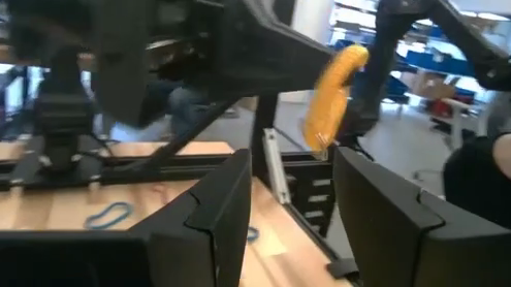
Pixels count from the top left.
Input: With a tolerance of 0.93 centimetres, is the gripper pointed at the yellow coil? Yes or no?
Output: no
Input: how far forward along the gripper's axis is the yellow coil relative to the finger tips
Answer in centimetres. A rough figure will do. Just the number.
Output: 6
